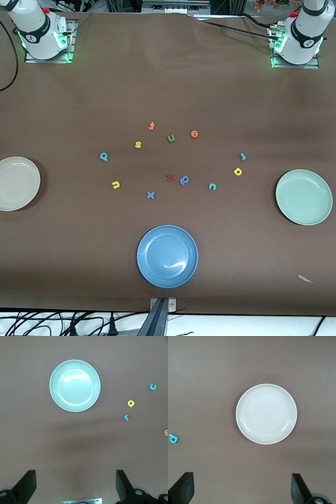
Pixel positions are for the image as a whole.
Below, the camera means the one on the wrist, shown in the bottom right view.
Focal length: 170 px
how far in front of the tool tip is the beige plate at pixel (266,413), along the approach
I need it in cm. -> 39.7 centimetres
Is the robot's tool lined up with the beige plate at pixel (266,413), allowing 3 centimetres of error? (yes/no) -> No
